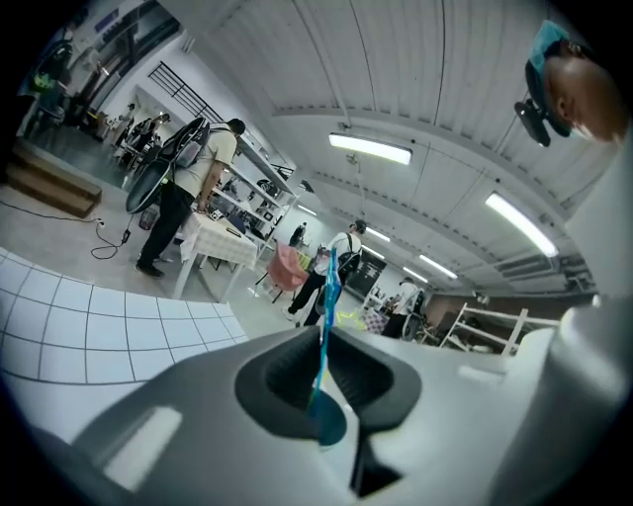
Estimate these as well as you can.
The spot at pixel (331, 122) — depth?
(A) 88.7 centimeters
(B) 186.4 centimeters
(B) 186.4 centimeters
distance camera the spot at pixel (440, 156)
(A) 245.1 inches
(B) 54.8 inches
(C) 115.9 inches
(B) 54.8 inches
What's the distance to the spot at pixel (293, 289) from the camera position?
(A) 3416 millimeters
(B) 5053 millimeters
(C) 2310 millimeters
(C) 2310 millimeters
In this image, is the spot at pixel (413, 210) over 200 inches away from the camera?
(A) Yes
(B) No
(B) No
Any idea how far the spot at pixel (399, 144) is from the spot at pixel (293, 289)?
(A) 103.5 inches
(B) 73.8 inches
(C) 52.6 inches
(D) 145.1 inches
(A) 103.5 inches
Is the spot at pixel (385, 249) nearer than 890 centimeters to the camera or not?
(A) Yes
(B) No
(A) Yes
